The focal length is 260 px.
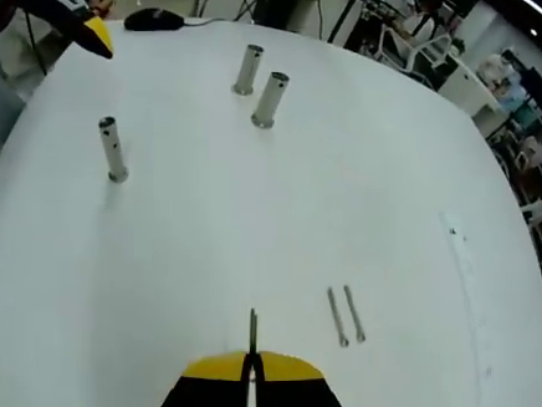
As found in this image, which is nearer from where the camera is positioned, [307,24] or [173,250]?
[173,250]

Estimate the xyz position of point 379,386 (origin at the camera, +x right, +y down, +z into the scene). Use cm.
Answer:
(10.3, 15.8, 17.9)

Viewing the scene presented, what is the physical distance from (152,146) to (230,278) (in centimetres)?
14.7

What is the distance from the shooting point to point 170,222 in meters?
0.200

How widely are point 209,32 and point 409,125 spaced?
1.322 feet

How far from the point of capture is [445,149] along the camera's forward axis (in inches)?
18.06

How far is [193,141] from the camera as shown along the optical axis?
25.0 cm

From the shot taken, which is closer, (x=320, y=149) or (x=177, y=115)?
(x=177, y=115)

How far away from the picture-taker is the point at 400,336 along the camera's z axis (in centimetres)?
21.1

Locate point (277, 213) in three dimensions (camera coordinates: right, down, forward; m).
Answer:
(0.006, 0.009, 0.236)

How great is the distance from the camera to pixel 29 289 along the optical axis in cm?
13.0

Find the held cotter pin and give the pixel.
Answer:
[252,329]

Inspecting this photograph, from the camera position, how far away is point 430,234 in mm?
299

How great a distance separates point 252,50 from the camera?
26.5cm

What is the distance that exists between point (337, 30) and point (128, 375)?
2.096 meters

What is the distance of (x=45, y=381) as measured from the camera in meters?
0.101

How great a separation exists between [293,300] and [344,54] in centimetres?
56.3

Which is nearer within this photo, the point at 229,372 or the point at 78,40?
the point at 229,372
